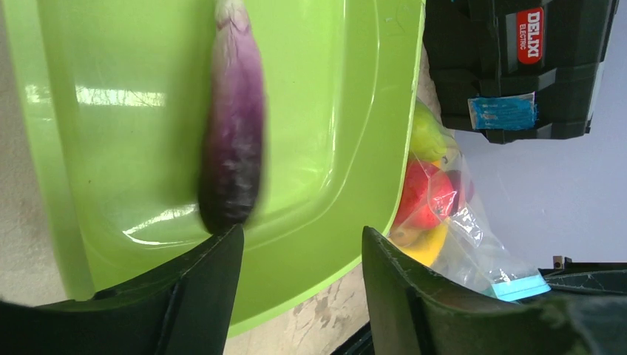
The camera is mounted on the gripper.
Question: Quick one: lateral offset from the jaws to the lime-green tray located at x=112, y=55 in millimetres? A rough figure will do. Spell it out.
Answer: one hundred eleven millimetres left

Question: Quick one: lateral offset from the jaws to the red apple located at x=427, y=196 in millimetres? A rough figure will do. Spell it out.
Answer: one hundred eighteen millimetres right

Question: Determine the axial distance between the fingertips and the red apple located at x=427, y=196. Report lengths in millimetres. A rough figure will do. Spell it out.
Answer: one hundred twenty-one millimetres

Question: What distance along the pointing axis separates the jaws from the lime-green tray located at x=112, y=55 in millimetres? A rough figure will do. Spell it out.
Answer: ninety-three millimetres

